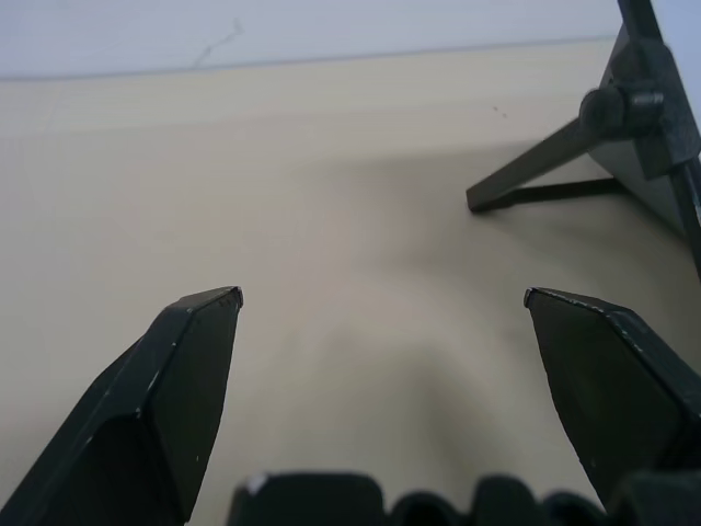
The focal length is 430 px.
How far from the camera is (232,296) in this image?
0.329ft

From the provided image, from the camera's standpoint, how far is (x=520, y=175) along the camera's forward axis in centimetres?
14.4

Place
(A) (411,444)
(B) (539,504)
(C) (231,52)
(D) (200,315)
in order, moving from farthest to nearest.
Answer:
(C) (231,52) → (A) (411,444) → (D) (200,315) → (B) (539,504)

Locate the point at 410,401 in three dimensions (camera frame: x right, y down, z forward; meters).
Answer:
(0.017, 0.040, 0.126)

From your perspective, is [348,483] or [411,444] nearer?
[348,483]

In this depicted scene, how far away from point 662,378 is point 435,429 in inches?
2.62

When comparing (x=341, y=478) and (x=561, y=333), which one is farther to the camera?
(x=561, y=333)

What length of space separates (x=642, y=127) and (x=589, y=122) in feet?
0.034

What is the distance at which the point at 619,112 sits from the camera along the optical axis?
0.297 ft

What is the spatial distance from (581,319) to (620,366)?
0.013m

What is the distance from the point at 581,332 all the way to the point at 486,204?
0.367ft

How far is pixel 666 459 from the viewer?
0.060 meters

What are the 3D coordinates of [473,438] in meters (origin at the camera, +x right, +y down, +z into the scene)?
(0.032, 0.046, 0.113)

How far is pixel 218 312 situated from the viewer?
0.285 ft

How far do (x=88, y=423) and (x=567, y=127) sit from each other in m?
0.125

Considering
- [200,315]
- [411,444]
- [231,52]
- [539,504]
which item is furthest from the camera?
[231,52]

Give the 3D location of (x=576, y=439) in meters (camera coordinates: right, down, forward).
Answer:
(0.042, 0.033, 0.080)

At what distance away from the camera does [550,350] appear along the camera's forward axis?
0.301 ft

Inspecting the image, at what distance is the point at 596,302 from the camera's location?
80 mm

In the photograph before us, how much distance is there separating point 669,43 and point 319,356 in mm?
121

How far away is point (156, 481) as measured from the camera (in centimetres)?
6.3

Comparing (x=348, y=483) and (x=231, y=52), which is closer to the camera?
(x=348, y=483)

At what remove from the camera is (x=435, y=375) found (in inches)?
5.21
